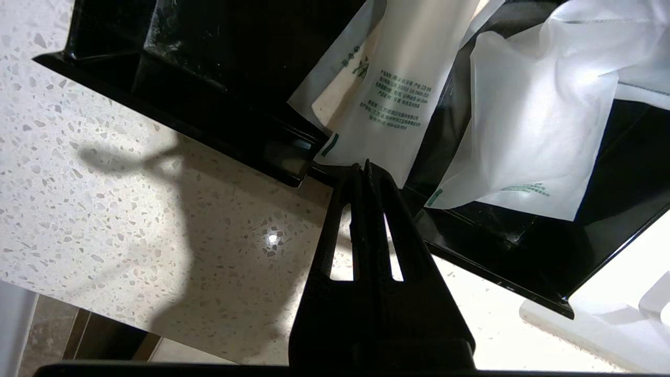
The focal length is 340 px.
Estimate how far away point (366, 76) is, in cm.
12.3
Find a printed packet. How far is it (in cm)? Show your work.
Pixel: (393, 88)
Edge pixels: (367, 69), (438, 98)
Span in pixels = √((438 - 367)² + (98 - 69)²) = 77 px
Actual span ≈ 2.7 cm
Distance = focal length · actual span / span in pixels = 340 · 2.7 / 77 = 11.9 cm
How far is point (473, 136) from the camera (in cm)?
13.0
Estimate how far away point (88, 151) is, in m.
0.17
